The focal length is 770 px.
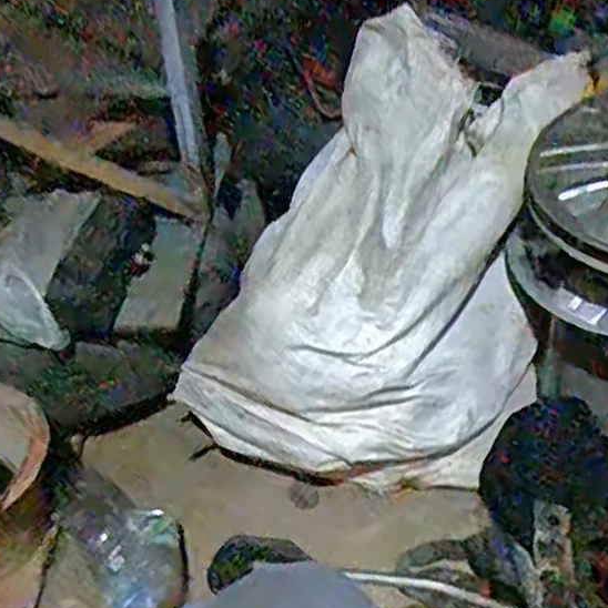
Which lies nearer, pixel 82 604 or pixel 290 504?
pixel 82 604

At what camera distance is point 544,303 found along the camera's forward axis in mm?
957

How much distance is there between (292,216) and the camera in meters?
0.983

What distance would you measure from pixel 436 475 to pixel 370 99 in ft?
1.615

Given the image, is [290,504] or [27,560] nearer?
[27,560]

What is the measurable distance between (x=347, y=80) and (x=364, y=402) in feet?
1.414

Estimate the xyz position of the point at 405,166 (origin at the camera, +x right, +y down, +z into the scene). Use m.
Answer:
(0.130, -0.174, 0.985)

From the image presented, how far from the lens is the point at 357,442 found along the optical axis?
0.935 m

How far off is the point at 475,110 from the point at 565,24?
16.1 centimetres

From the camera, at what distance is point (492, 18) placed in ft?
3.392

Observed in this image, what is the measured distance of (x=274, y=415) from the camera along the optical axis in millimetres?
985

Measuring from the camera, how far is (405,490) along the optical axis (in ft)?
3.317

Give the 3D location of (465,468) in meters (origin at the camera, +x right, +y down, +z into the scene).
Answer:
(0.214, 0.218, 1.005)

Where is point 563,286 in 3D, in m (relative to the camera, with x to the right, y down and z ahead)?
(0.317, -0.021, 0.937)

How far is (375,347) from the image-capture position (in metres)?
0.892

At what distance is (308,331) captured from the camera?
35.13 inches

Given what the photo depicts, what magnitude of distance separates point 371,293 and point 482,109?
0.317m

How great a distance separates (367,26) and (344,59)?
0.052 metres

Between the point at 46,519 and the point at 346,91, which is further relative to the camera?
the point at 346,91

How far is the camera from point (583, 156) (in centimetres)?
89.3

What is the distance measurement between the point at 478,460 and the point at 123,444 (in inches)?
19.33
